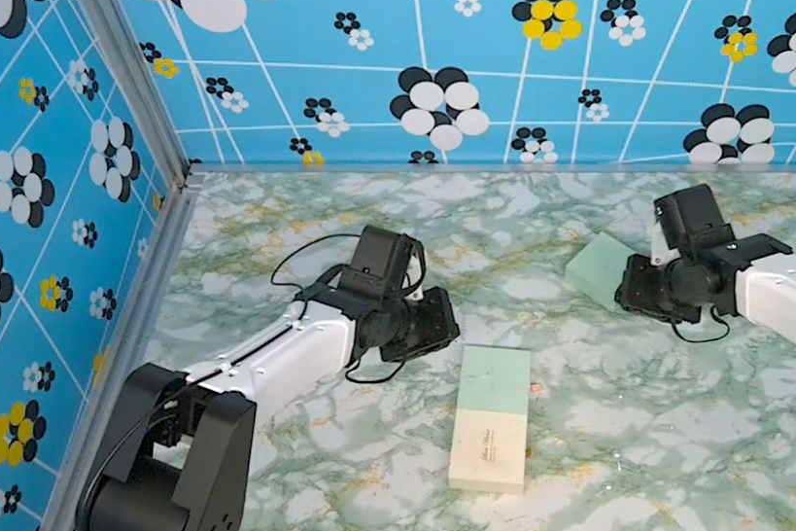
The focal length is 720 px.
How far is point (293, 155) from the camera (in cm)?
124.0
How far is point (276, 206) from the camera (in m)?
1.176
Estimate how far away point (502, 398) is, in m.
0.929
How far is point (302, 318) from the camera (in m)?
0.635
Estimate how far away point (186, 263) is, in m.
1.110
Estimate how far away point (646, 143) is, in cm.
123.5
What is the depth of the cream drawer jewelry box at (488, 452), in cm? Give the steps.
Edges: (483, 492), (492, 412)
Actual size: about 9.5 cm
Size in the image = sqrt((492 - 483)^2 + (492 - 412)^2) = 81 px
Distance = focal length * actual size / size in the image = 720 * 9.5 / 81 = 84.4 cm
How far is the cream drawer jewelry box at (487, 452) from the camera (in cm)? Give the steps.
Edges: (447, 447), (527, 456)
Actual size: about 10.0 cm
Size in the image = sqrt((527 - 447)^2 + (456 - 447)^2) = 81 px
Distance = focal length * actual size / size in the image = 720 * 10.0 / 81 = 88.9 cm
